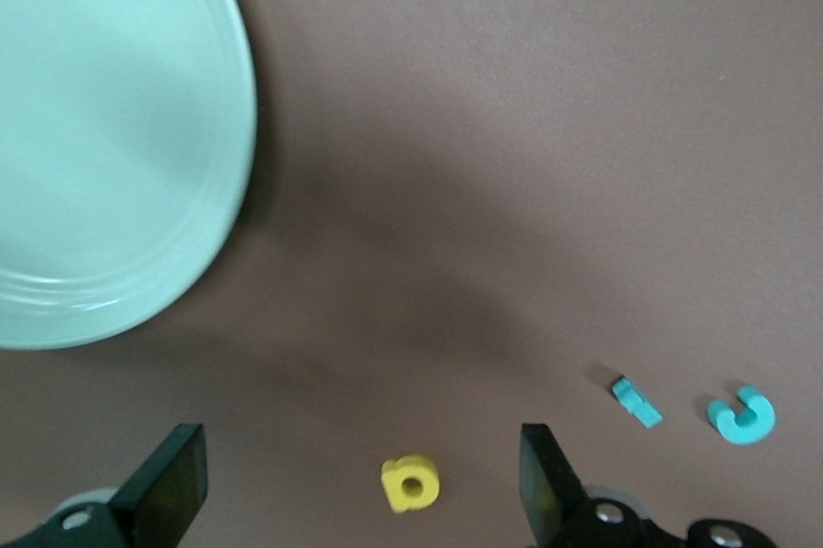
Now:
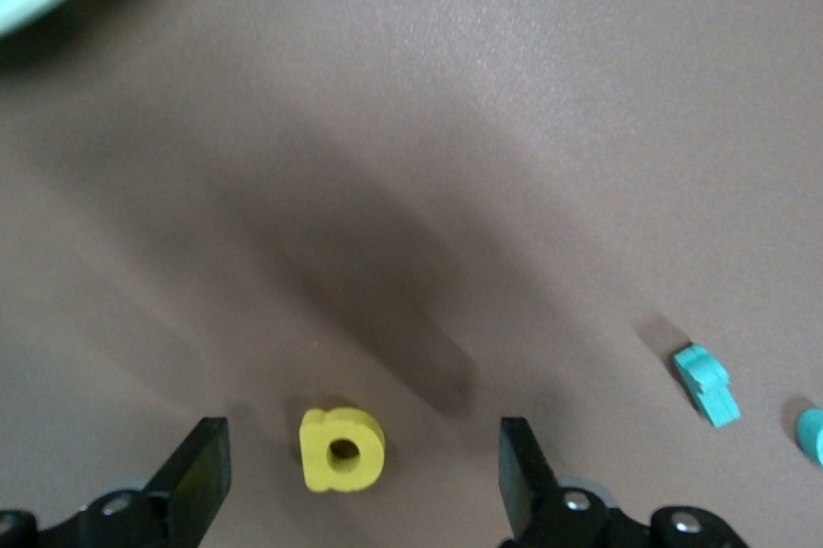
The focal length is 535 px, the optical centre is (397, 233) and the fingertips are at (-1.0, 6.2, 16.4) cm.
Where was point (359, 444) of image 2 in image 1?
[421, 479]
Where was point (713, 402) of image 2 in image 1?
[643, 412]
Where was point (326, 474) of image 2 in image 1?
[402, 500]
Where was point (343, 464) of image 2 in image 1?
[412, 493]
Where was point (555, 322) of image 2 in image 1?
[531, 380]
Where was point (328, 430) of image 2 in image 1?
[400, 472]
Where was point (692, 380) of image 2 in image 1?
[627, 401]
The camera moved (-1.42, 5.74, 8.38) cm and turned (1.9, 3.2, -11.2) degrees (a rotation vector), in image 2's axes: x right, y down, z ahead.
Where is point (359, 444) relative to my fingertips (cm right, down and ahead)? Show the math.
Same point in image 1: (421, 479)
Lens distortion: small
Without the rotation = (421, 479) rotated by (-1.9, -3.2, 11.2) degrees = (341, 498)
Disparity in y = 498 - 444 = 54 px
Pixels from centre = 498 - 233 = 265 px
Depth = (focal length × move down - pixels from centre × move ahead) / disparity = (535 × 5.74 - 265 × 8.38) / 54 = (3070.9 - 2220.7) / 54 = 850.2 / 54 = 15.7 cm
Right of the camera = (x - centre x) × depth / focal length = (359 - 397) × 15.7 / 535 = -1.1 cm
Down from the camera = (y - centre y) × depth / focal length = (444 - 233) × 15.7 / 535 = 6.2 cm
From the fingertips = (right, down, depth) - fingertips = (-1.1, 6.2, 15.7) - (-1.0, 6.2, 16.4) = (-0.1, 0.0, -0.7) cm
If I closed now, would that point be between the fingertips? yes
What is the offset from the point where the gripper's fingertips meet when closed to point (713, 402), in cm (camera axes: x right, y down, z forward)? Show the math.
Same point in image 1: (643, 412)
Lens distortion: small
Without the rotation = (643, 412) rotated by (-1.9, -3.2, 11.2) degrees = (570, 469)
Disparity in x = 570 - 713 = -143 px
Pixels from centre = 570 - 397 = 173 px
Depth = (focal length × move right - pixels from centre × move ahead) / disparity = (535 × (-1.42) - 173 × 8.38) / (-143) = (-759.7 - 1449.74) / (-143) = -2209.44 / (-143) = 15.5 cm
Right of the camera ≈ 9.3 cm
Down from the camera ≈ 5.0 cm
From the fingertips = (right, down, depth) - fingertips = (9.3, 5.0, 15.5) - (-1.0, 6.2, 16.4) = (10.3, -1.2, -0.9) cm
If I closed now, would that point be between the fingertips? no
